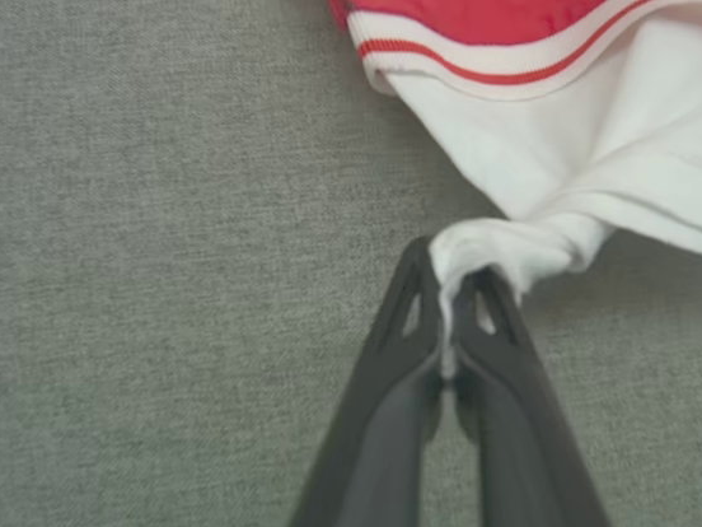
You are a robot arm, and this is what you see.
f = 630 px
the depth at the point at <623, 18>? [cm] 14.6 centimeters, roughly.
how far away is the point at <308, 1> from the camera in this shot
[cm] Around 17.1 centimeters.
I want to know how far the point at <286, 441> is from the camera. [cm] Close to 14.1 centimeters.
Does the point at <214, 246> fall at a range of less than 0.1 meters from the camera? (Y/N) N
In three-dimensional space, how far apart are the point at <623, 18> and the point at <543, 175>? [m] roughly 0.052 meters
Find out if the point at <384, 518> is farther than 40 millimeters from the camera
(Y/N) Y
